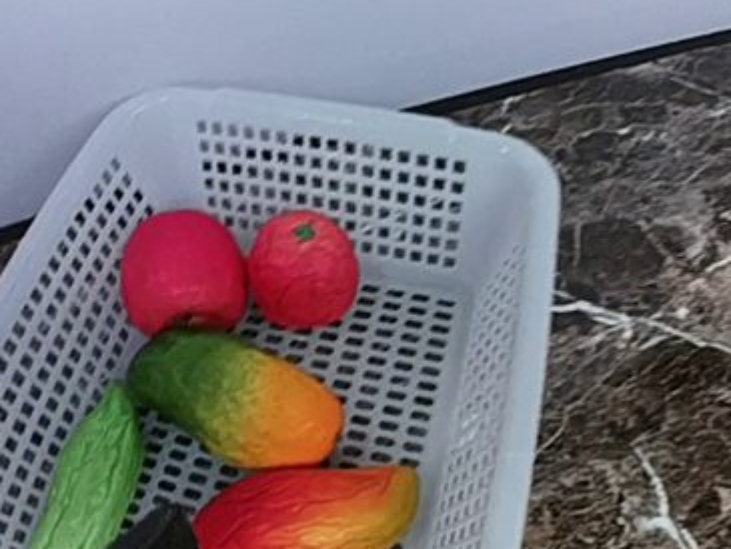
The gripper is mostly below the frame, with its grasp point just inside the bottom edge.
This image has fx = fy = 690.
> Is the red-orange toy fruit at 185,263 less than 70 centimetres away from the gripper tips or not?
yes
> Is the white basket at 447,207 less than 20 centimetres away from the gripper tips or not?
no
> Is the green cucumber less than 15 centimetres away from the gripper tips or not?
no
